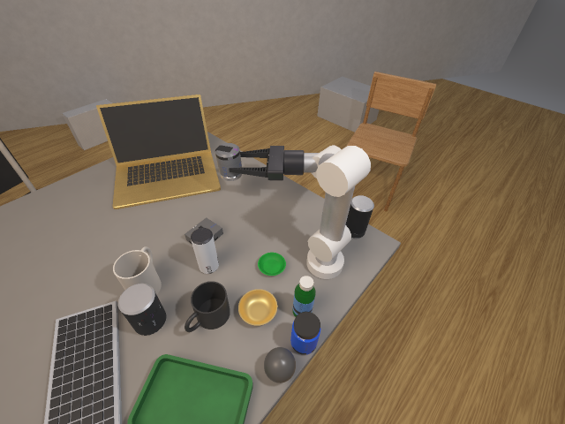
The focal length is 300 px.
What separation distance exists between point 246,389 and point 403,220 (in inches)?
77.61

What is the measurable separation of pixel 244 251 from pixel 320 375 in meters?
1.004

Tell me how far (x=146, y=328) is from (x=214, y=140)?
32.34 inches

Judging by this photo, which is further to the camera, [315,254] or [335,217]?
[315,254]

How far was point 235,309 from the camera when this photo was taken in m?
0.747

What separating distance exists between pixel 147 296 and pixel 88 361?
0.595ft

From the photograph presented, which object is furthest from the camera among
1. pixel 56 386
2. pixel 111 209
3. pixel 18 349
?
pixel 111 209

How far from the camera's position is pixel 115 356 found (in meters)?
0.649

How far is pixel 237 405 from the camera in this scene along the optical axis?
60.2 cm

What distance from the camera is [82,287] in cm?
77.7

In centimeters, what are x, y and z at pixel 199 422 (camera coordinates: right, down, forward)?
(-16.0, 40.3, 57.9)

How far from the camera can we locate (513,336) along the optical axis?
5.541 feet

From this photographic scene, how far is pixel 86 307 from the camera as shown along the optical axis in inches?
29.08

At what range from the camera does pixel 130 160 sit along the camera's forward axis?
112.2 cm

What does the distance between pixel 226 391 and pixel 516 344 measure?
1.775 m

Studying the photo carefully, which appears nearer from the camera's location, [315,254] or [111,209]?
[315,254]

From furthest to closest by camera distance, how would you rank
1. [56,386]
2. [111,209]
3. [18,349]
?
[111,209], [18,349], [56,386]

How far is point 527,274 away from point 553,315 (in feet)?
0.940

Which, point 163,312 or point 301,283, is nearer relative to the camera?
point 301,283

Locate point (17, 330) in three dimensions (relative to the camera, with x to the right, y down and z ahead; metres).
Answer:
(-0.608, 0.272, 0.695)

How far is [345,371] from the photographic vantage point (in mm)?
1538

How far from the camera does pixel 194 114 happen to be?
1124mm

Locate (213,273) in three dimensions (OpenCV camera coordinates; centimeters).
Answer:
(-18.7, 16.6, 81.8)
